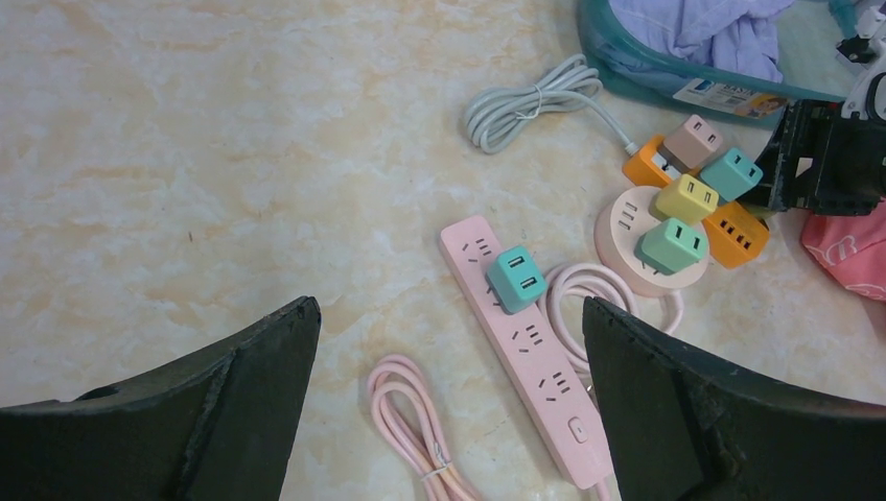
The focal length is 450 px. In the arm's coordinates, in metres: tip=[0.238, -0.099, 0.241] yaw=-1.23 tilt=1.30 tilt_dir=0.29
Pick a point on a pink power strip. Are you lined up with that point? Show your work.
Pink power strip: pixel (521, 336)
Where the gripper would land if lowered vertically: (395, 389)
Offset right in the picture ≈ 0.099 m
Offset up in the picture ≈ 0.045 m
Picture right, in the arm's axes = (cos(yaw), sin(yaw)) = (cos(-1.23), sin(-1.23)) = (0.334, -0.942)
Picture up, in the arm's axes = (-sin(yaw), cos(yaw)) = (0.942, 0.334)
Move = offset right × picture right + offset up × picture up = 0.099 × (0.334, -0.942) + 0.045 × (0.942, 0.334) = (0.075, -0.078) m
Goal = tip + move = (0.238, -0.099) + (0.075, -0.078) = (0.313, -0.177) m
Distance to move = √(0.075² + (-0.078)²) = 0.108 m
Lined up (within 0.02 m)? 0.108 ≥ 0.02, so no
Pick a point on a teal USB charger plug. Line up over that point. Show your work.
Teal USB charger plug: pixel (672, 245)
Where the gripper would land if lowered vertically: (395, 389)
Offset right in the picture ≈ 0.222 m
Offset up in the picture ≈ 0.118 m
Picture right, in the arm's axes = (cos(yaw), sin(yaw)) = (cos(-1.23), sin(-1.23)) = (0.334, -0.942)
Picture up, in the arm's axes = (-sin(yaw), cos(yaw)) = (0.942, 0.334)
Move = offset right × picture right + offset up × picture up = 0.222 × (0.334, -0.942) + 0.118 × (0.942, 0.334) = (0.185, -0.170) m
Goal = tip + move = (0.238, -0.099) + (0.185, -0.170) = (0.423, -0.269) m
Distance to move = √(0.185² + (-0.170)²) = 0.251 m
Lined up to begin with (within 0.02 m)? 0.251 ≥ 0.02, so no
